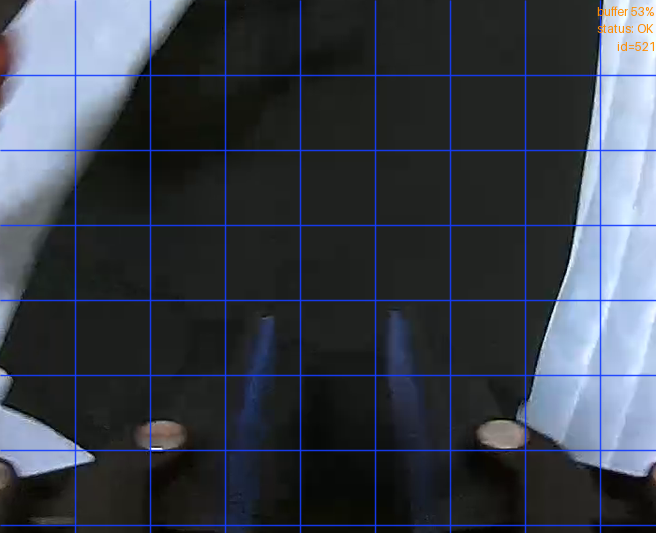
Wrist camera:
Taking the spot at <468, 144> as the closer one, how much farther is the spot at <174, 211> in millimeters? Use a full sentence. The range offset of the spot at <174, 211> beyond the spot at <468, 144> is 43 mm.
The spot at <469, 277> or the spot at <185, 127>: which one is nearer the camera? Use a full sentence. Of the spot at <469, 277> and the spot at <185, 127>, nearest the camera position is the spot at <469, 277>.
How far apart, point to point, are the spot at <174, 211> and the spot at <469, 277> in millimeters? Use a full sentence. Between the spot at <174, 211> and the spot at <469, 277>, the distance is 143 mm.
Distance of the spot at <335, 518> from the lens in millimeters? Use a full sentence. The camera is separated from the spot at <335, 518> by 179 mm.
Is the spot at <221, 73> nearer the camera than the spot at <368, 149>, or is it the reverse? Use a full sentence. In the comparison between the spot at <221, 73> and the spot at <368, 149>, the closer to the camera is the spot at <368, 149>.
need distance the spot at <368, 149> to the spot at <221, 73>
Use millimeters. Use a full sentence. The spot at <221, 73> lies at a distance from the spot at <368, 149> of about 107 mm.
